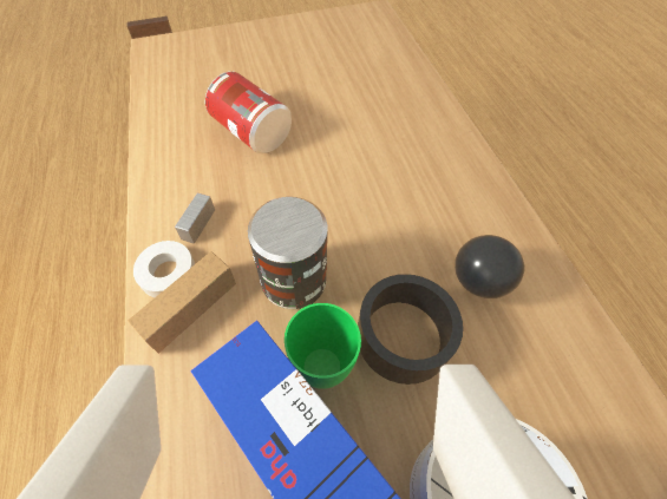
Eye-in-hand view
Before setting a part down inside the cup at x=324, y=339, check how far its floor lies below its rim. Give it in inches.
3.3
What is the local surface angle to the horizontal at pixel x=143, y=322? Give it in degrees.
0
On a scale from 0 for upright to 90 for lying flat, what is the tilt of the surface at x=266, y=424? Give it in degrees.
90
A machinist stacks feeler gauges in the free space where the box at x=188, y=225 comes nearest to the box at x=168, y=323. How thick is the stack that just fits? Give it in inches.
1.9
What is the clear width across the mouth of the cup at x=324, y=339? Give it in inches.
2.4
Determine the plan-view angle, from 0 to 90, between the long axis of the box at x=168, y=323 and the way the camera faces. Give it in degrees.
38
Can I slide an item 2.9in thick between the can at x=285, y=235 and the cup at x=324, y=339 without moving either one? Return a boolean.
false
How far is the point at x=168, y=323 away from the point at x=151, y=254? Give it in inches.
4.0
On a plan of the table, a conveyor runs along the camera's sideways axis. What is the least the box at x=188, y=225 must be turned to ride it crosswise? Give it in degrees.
16
